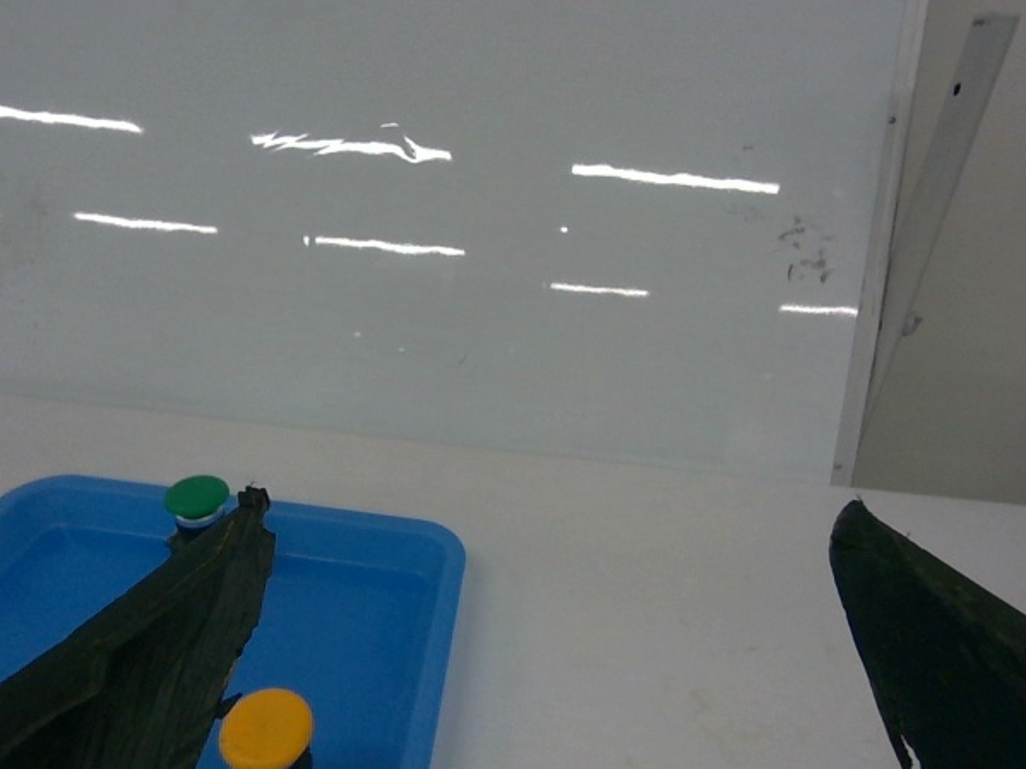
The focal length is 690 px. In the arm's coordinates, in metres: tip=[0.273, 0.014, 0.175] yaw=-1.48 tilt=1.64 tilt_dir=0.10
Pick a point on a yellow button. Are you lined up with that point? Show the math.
Yellow button: pixel (264, 730)
Spot straight below the gripper: below the image
Error right in the image ≈ -0.091 m
Error up in the image ≈ 0.112 m
Image right, in the arm's axes = (cos(yaw), sin(yaw)) = (cos(-1.48), sin(-1.48)) = (0.091, -0.996)
Image up, in the arm's axes = (-sin(yaw), cos(yaw)) = (0.996, 0.091)
Move = error right × image right + error up × image up = -0.091 × (0.091, -0.996) + 0.112 × (0.996, 0.091) = (0.103, 0.101) m
New position = tip + move = (0.273, 0.014) + (0.103, 0.101) = (0.376, 0.115) m
Length of the move = √(0.103² + 0.101²) = 0.144 m
Lined up (within 0.02 m)? 0.144 ≥ 0.02, so no
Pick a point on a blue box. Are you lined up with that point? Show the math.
Blue box: pixel (360, 617)
Spot straight below the gripper: below the image
Error right in the image ≈ -0.076 m
Error up in the image ≈ 0.245 m
Image right, in the arm's axes = (cos(yaw), sin(yaw)) = (cos(-1.48), sin(-1.48)) = (0.091, -0.996)
Image up, in the arm's axes = (-sin(yaw), cos(yaw)) = (0.996, 0.091)
Move = error right × image right + error up × image up = -0.076 × (0.091, -0.996) + 0.245 × (0.996, 0.091) = (0.237, 0.098) m
New position = tip + move = (0.273, 0.014) + (0.237, 0.098) = (0.510, 0.112) m
Length of the move = √(0.237² + 0.098²) = 0.256 m
Lined up (within 0.02 m)? 0.256 ≥ 0.02, so no
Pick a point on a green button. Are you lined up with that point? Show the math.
Green button: pixel (196, 495)
Spot straight below the gripper: below the image
Error right in the image ≈ -0.178 m
Error up in the image ≈ 0.260 m
Image right, in the arm's axes = (cos(yaw), sin(yaw)) = (cos(-1.48), sin(-1.48)) = (0.091, -0.996)
Image up, in the arm's axes = (-sin(yaw), cos(yaw)) = (0.996, 0.091)
Move = error right × image right + error up × image up = -0.178 × (0.091, -0.996) + 0.260 × (0.996, 0.091) = (0.243, 0.201) m
New position = tip + move = (0.273, 0.014) + (0.243, 0.201) = (0.516, 0.215) m
Length of the move = √(0.243² + 0.201²) = 0.315 m
Lined up (within 0.02 m)? 0.315 ≥ 0.02, so no
